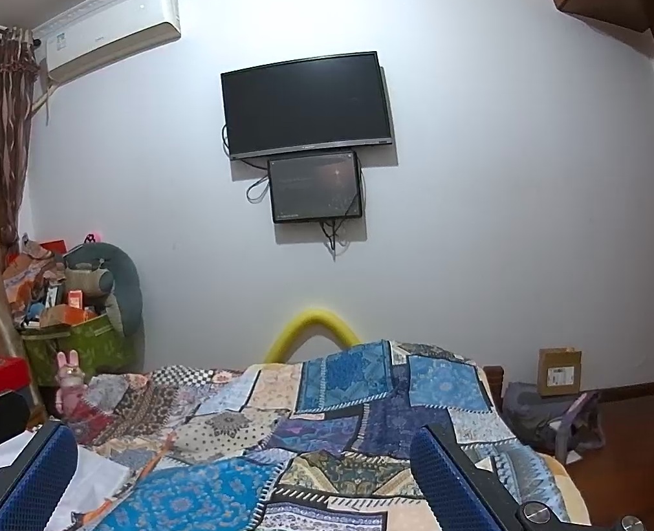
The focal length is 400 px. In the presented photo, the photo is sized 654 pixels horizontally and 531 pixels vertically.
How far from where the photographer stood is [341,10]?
1.658 metres

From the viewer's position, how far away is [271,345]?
1.861 m

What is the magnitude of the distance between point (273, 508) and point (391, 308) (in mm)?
1376

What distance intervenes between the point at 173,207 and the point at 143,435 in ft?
3.913

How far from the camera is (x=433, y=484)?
0.353 feet

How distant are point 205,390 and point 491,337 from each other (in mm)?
1303

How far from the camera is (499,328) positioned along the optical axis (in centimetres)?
174.3

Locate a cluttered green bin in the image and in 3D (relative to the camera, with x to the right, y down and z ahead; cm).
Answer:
(78,335), at (-107.7, 28.8, 148.8)

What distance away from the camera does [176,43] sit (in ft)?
5.738

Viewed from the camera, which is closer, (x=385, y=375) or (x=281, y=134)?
(x=385, y=375)

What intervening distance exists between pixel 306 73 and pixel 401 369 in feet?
4.366

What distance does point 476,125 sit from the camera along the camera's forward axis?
65.37 inches

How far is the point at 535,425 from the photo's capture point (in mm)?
1419

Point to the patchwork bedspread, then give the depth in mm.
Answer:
(317, 425), 860 mm

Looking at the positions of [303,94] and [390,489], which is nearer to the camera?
[390,489]

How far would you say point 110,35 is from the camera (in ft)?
5.371

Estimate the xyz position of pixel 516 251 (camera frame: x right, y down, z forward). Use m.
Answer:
(0.879, -0.085, 1.700)

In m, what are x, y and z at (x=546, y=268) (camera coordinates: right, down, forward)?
(1.045, -0.022, 1.691)

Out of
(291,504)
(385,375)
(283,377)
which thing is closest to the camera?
(291,504)
